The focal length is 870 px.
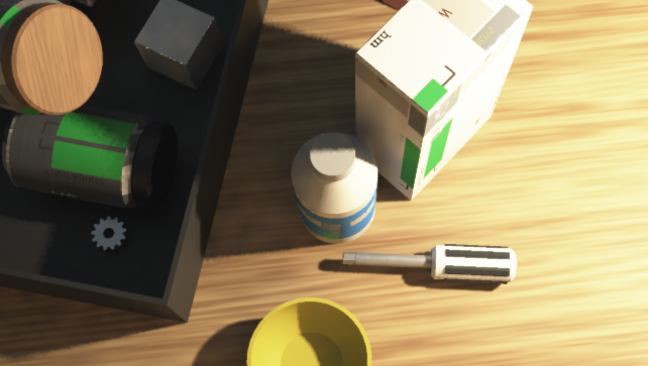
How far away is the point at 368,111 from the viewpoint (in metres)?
0.60

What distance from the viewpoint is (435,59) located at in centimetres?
53.3

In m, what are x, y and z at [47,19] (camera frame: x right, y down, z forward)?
(-0.181, -0.107, 0.584)

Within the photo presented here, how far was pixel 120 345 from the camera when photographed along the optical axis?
668 mm

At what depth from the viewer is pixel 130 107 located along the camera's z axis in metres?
0.72

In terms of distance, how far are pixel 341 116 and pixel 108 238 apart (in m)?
0.21

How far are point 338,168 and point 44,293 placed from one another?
10.34 inches

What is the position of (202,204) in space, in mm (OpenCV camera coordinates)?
(-90, 16, 649)

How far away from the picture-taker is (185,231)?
616 mm

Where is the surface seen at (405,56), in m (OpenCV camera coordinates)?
(0.050, -0.077, 0.535)

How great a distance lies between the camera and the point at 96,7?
0.76 m

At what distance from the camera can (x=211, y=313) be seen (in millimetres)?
673

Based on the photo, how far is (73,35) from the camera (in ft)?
1.98

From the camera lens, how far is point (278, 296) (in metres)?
0.68
